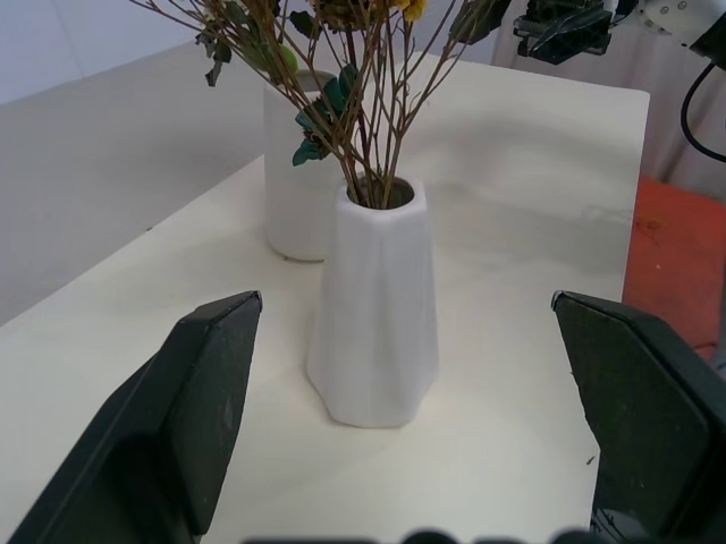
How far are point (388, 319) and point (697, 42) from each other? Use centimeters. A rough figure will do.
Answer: 35
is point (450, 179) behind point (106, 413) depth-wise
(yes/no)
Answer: Yes.
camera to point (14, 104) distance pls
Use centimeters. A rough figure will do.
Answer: 59
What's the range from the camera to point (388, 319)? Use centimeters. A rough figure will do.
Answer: 21
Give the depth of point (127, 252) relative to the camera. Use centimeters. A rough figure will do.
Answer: 37
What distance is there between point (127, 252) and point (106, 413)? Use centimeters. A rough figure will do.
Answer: 35
